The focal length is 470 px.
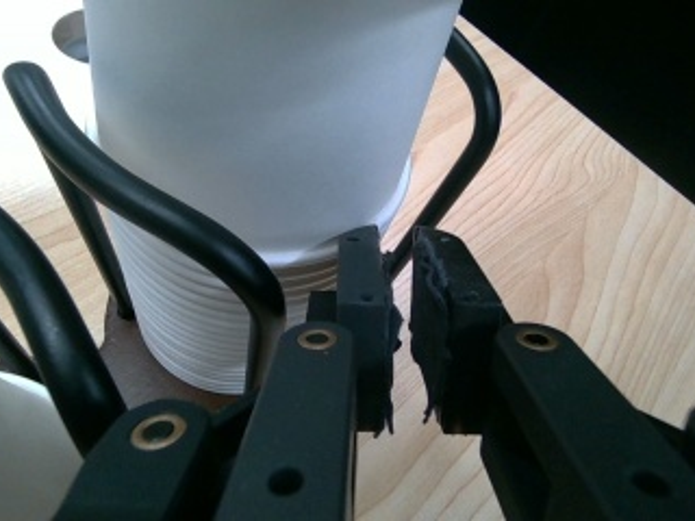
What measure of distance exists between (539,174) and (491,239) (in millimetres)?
73

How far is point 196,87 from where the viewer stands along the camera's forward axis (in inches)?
2.82

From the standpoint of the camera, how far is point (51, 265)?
62 mm

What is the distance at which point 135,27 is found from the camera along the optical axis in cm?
6.8

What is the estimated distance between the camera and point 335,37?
0.220 feet

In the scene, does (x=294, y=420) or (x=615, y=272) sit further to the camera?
(x=615, y=272)

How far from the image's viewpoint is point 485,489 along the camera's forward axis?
7.42 inches

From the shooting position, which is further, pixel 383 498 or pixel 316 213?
pixel 383 498

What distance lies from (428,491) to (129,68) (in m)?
0.17

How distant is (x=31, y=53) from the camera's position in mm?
246

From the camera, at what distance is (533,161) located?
30.5cm

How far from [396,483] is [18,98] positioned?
170 millimetres

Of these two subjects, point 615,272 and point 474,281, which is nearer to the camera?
point 474,281

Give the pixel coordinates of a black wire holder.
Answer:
[161,213]

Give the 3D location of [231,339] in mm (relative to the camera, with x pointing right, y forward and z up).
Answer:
(-29, 118, -20)

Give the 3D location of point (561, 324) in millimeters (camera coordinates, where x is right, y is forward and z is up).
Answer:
(110, 241, -33)

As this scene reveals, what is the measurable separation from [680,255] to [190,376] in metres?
0.30

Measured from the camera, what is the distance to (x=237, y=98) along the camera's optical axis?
73mm
